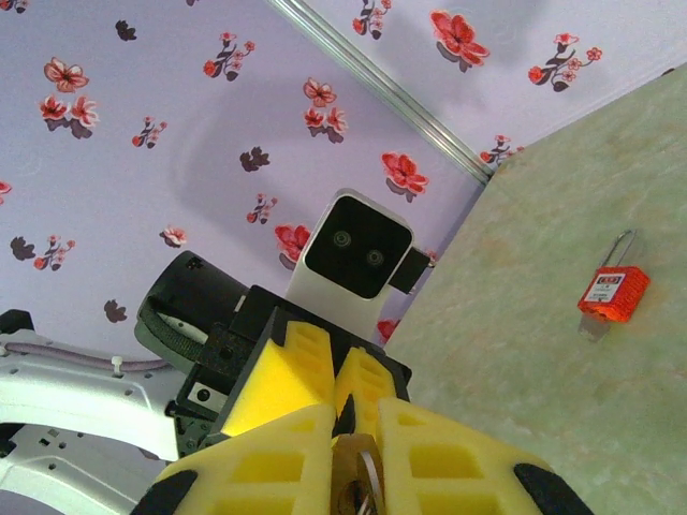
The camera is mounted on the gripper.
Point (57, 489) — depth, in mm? Approx. 363 mm
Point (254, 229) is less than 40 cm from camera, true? No
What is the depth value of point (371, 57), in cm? Approx. 86 cm
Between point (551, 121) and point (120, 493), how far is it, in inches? Approx. 31 in
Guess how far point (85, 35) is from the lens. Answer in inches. Approx. 30 in
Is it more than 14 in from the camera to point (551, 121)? Yes
